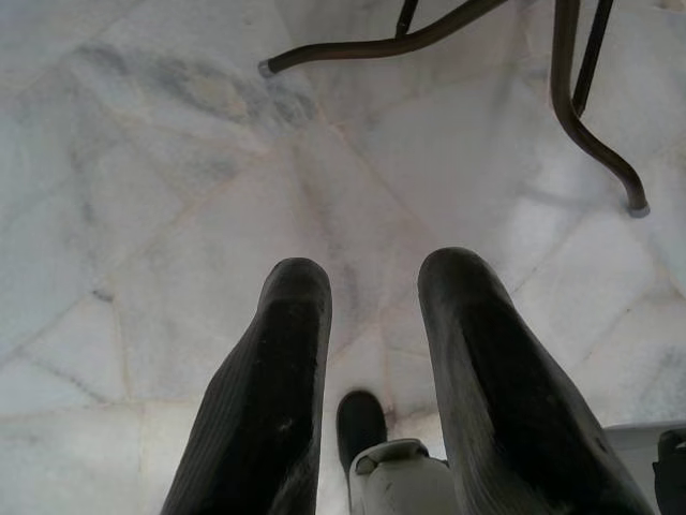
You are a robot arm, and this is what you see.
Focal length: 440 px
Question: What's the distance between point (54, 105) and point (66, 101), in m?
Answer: 0.020 m

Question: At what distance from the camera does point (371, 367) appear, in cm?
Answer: 63.7 cm

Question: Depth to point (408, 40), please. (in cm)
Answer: 53.6 cm

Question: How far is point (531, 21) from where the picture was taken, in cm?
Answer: 73.2 cm

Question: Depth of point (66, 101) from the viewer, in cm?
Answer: 66.4 cm

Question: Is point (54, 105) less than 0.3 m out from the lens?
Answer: No

